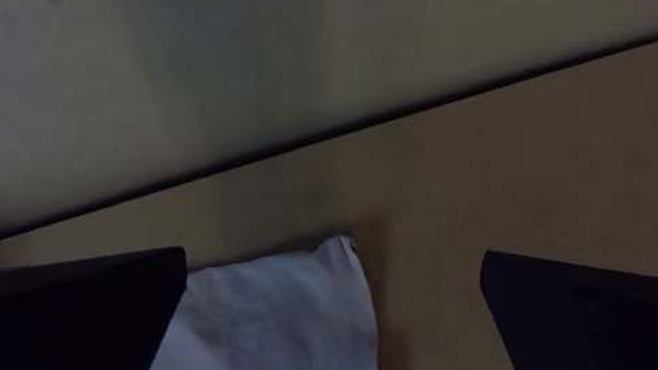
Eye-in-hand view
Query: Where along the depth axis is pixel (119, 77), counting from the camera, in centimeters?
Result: The depth is 26.2 cm.
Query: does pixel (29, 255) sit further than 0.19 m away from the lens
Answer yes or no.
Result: yes
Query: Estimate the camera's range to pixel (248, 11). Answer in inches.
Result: Around 9.2 in.
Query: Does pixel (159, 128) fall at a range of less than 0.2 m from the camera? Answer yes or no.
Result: no
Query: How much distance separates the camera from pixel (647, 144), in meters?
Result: 0.259 m from the camera.
